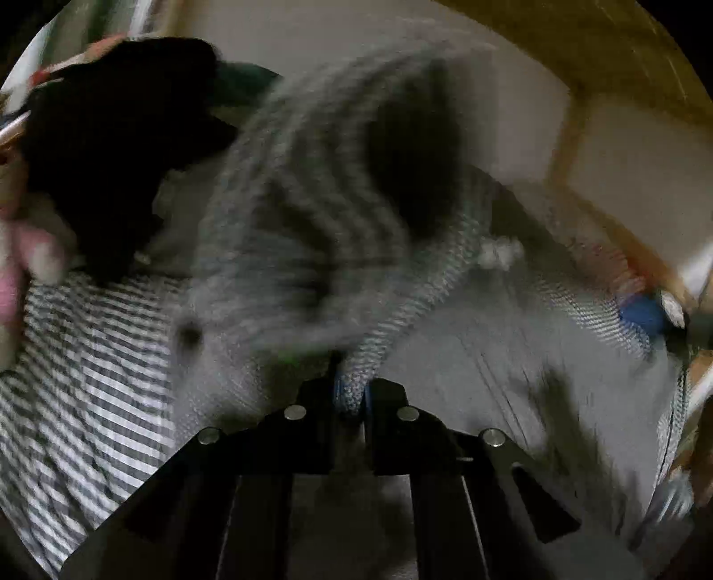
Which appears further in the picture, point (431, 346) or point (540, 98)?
point (540, 98)

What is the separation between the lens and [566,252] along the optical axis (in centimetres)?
76.0

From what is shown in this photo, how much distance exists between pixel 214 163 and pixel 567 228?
112.4cm

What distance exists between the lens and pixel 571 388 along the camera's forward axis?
24.1 centimetres

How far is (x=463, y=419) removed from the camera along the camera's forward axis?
19.3 centimetres

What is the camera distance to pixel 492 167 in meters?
1.055

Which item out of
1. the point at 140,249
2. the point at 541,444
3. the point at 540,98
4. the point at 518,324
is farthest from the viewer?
the point at 540,98

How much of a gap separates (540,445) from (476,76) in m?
1.238

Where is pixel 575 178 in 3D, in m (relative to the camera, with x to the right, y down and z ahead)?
(1.149, -0.615, 0.970)

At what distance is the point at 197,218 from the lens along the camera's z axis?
0.837 feet

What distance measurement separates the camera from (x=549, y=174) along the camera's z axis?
1.098 metres

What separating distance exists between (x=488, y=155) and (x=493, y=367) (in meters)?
1.145

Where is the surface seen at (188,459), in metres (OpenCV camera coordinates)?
(-0.045, 0.044, 0.055)

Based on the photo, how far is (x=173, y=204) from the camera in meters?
0.254

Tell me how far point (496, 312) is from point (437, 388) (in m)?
0.162

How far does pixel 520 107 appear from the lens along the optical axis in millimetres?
864

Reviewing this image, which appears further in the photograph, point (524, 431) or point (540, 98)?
point (540, 98)
